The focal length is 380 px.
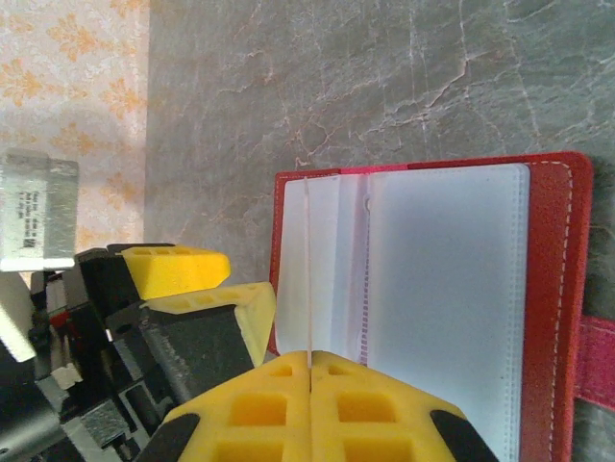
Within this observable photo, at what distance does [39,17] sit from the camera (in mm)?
492

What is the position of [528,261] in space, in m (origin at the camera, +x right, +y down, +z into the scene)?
(0.058, 0.009, 0.100)

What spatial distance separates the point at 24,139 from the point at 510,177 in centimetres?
62.0

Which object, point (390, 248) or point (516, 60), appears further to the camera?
point (390, 248)

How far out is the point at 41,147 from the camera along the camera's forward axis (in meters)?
0.526

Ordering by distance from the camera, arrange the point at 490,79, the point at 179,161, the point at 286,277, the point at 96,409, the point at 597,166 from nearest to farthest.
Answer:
1. the point at 597,166
2. the point at 490,79
3. the point at 96,409
4. the point at 286,277
5. the point at 179,161

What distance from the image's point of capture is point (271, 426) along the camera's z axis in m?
0.060

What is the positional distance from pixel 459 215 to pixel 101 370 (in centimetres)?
14.8

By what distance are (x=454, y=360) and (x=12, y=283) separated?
17.7 cm

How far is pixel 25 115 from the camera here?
1.666 feet

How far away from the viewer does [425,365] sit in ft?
0.408

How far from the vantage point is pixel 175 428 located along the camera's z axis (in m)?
0.060

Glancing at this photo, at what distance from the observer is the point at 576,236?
93 mm

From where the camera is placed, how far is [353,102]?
0.555 feet

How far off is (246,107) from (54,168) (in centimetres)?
15.2

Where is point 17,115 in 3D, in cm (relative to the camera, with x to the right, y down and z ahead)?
(-39.7, -15.1, 50.4)

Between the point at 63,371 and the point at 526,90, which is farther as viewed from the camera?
the point at 63,371

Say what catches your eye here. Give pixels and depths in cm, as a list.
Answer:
- red card holder (447, 279): 11.7 cm
